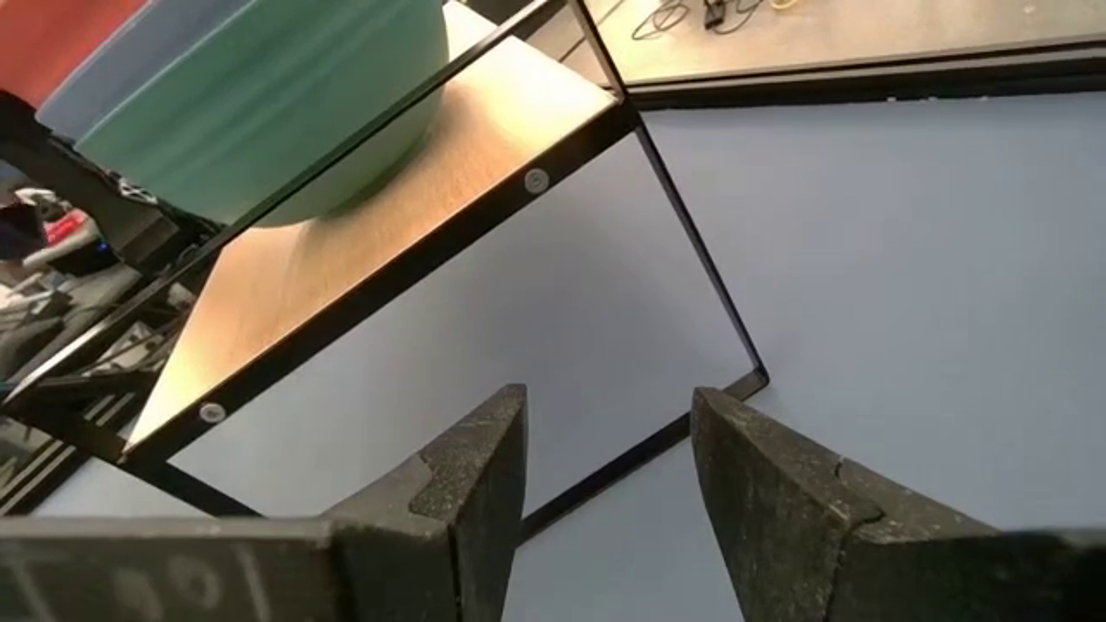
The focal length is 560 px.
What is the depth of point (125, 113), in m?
0.161
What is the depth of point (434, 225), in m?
0.182
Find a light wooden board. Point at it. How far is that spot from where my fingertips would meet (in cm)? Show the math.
Where the fingertips would meet: pixel (616, 408), depth ≈ 10.9 cm
Light wooden board: pixel (515, 102), depth ≈ 22.0 cm
Forward = object depth − fingertip depth = 22.0 − 10.9 = 11.1 cm
Right of the fingertips ≈ -2.9 cm
Down from the fingertips ≈ -10.2 cm
Straight-line distance = √(forward² + right² + down²) = √(11.1² + (-2.9)² + (-10.2)²) = 15.4 cm
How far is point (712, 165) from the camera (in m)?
0.410
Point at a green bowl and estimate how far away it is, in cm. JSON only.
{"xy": [305, 66], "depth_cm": 17.7}
